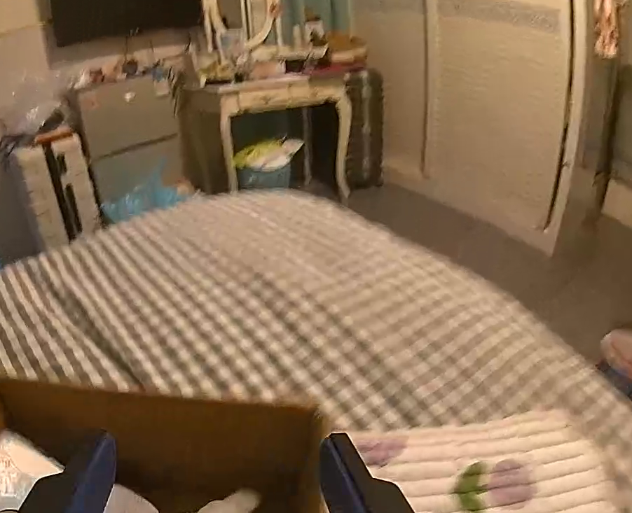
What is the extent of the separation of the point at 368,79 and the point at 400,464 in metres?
2.177

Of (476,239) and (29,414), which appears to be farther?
(476,239)

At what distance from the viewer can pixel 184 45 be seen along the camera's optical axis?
1.883 m

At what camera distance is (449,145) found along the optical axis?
7.180 ft

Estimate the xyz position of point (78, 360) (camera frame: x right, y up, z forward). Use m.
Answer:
(-0.219, -0.093, 0.347)

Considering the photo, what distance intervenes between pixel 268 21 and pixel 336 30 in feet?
1.579

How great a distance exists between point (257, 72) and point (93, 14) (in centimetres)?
79.5

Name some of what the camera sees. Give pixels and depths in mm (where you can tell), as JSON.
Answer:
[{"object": "open cardboard box", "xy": [310, 487]}, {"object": "wardrobe", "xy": [485, 32], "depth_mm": 1757}, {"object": "grey checked bedspread", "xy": [289, 305], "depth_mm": 426}, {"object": "dressing table", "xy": [275, 102], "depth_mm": 1880}, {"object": "light blue tissue pack", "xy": [5, 473], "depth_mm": 173}]

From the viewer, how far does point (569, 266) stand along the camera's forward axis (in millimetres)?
1817

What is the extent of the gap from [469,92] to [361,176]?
791 mm

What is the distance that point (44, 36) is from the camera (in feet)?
4.703

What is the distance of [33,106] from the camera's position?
134.6 centimetres

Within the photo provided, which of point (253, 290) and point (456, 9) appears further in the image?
point (456, 9)

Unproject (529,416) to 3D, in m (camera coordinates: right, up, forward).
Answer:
(0.189, -0.124, 0.319)

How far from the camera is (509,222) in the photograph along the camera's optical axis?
203.9 centimetres

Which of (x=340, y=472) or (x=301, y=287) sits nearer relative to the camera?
(x=340, y=472)

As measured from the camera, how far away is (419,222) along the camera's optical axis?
2.095m

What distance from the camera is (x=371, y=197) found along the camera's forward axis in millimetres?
2337
